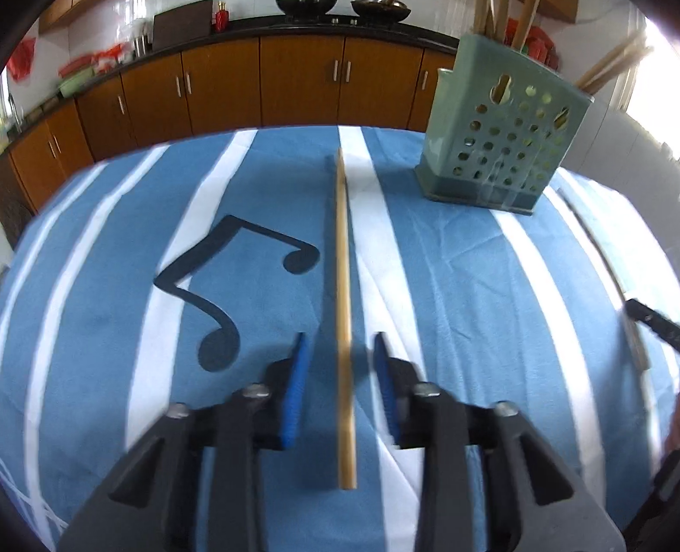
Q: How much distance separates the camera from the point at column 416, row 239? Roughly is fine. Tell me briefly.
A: About 0.18 metres from the camera.
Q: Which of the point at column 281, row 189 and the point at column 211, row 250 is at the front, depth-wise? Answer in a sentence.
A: The point at column 211, row 250 is in front.
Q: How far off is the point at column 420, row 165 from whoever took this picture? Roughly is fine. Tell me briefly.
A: Somewhere near 0.22 metres.
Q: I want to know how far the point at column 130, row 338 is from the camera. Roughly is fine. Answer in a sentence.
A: The point at column 130, row 338 sits about 0.12 metres away.
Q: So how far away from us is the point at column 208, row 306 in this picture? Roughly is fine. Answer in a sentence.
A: The depth is 0.14 metres.
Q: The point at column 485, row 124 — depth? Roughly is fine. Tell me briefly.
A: Approximately 0.15 metres.
